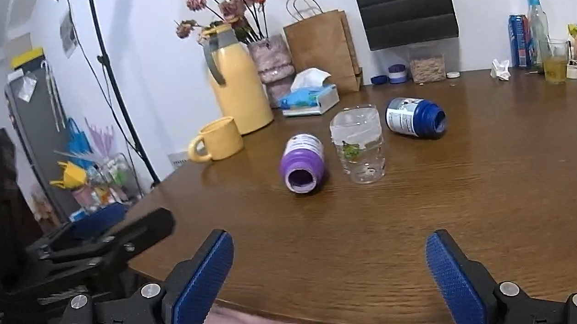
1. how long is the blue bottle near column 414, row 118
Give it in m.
It comes to about 0.102 metres.
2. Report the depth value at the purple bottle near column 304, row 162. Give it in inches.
Roughly 15.0 inches from the viewpoint.
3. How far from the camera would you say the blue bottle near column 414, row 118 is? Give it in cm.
Around 42.9 centimetres.
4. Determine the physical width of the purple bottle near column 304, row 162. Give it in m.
Something like 0.063 metres.
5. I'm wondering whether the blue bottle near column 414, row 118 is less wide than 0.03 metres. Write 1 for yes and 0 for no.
0
